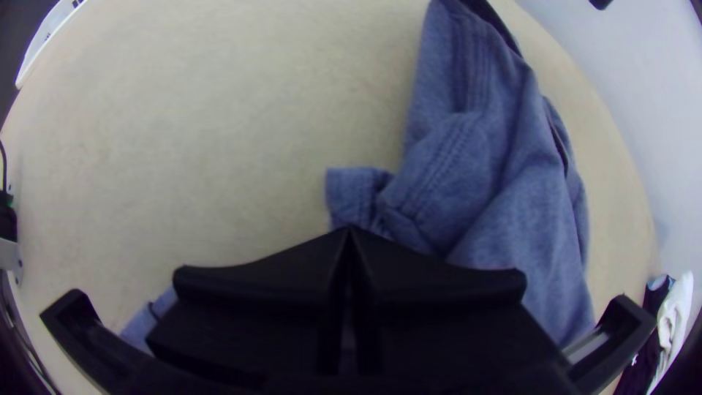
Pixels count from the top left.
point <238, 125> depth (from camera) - 12cm
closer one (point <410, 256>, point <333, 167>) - point <410, 256>
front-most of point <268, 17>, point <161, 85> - point <161, 85>
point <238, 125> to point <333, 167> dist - 6cm
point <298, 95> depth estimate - 14cm
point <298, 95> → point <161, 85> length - 10cm
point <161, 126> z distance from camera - 12cm
